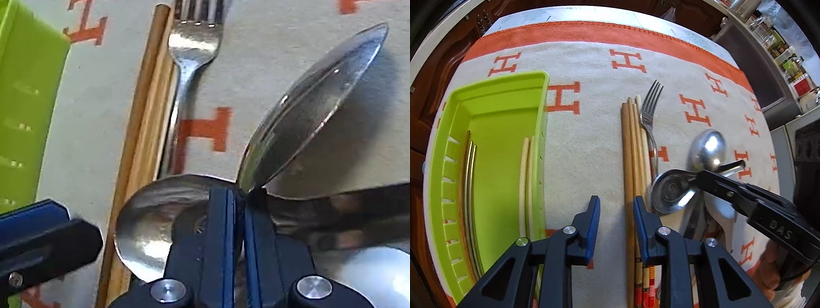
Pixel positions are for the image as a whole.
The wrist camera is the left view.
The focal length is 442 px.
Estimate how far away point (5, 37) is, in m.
0.203
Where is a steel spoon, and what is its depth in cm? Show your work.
Position in the image: (315, 97)
Opposite edges: (290, 87), (329, 120)
Apparent size = √((329 − 290)² + (120 − 87)²) = 51 px
Real size ≈ 1.5 cm
Distance from the camera = focal length × real size ÷ apparent size = 442 × 1.5 ÷ 51 = 13.0 cm
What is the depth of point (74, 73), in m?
0.229
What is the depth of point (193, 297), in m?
0.078
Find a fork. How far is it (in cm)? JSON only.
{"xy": [200, 19], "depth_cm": 17.8}
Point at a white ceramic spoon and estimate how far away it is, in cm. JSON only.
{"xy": [389, 281], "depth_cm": 10.3}
